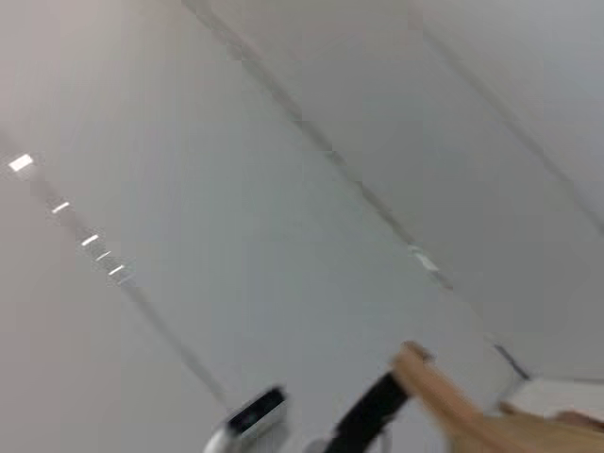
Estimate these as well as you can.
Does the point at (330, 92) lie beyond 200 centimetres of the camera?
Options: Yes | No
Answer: No
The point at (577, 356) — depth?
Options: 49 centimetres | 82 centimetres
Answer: 82 centimetres
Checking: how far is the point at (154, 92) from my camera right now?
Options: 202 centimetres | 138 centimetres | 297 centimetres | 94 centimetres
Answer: 94 centimetres
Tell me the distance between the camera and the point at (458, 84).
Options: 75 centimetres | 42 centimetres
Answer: 75 centimetres
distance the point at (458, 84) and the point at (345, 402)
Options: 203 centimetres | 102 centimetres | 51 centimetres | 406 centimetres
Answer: 51 centimetres
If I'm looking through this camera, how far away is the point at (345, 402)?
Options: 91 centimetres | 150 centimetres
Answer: 91 centimetres
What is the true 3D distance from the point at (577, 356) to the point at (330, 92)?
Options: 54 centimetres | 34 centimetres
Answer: 54 centimetres
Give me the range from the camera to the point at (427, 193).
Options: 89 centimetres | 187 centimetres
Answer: 89 centimetres
